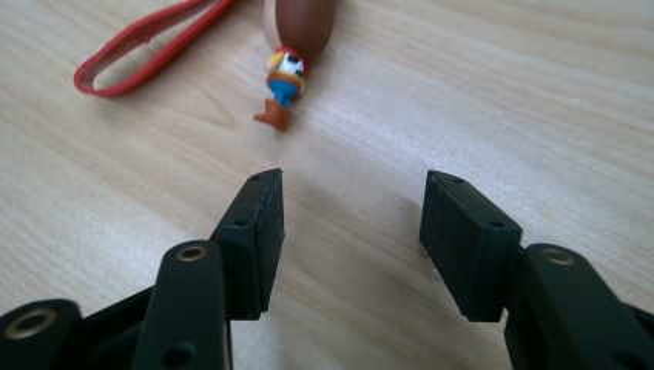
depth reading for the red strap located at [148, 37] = 127mm
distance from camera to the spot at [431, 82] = 125mm
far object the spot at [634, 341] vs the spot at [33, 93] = The spot at [33, 93]
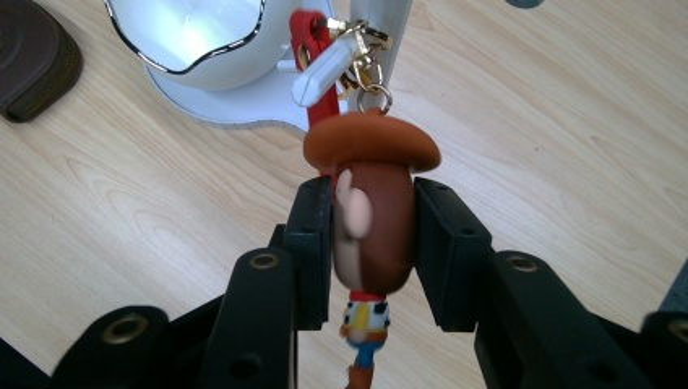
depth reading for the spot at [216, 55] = 217mm
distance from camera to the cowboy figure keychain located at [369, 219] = 89mm
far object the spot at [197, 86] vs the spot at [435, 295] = The spot at [197, 86]
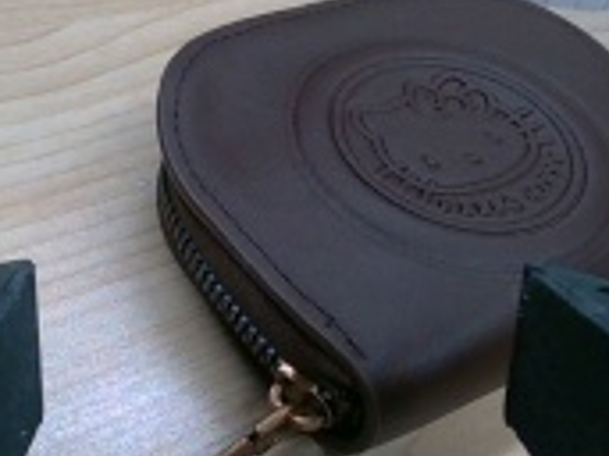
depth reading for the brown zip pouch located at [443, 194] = 143mm
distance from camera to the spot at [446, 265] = 133mm
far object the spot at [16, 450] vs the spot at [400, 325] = The spot at [400, 325]
